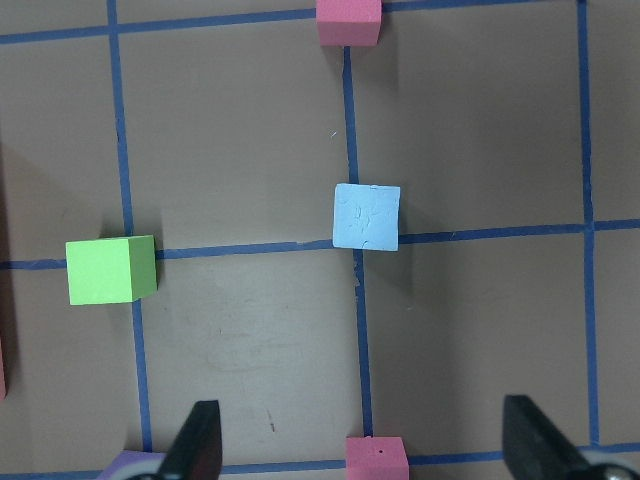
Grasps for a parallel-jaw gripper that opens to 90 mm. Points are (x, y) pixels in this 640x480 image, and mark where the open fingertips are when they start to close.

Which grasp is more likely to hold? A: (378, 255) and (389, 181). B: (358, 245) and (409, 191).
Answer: A

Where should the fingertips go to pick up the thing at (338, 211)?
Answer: [[323, 215], [405, 219]]

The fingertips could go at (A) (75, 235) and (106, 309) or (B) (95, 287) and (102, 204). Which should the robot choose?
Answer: A

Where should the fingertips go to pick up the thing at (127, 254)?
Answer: [[110, 231], [121, 304]]

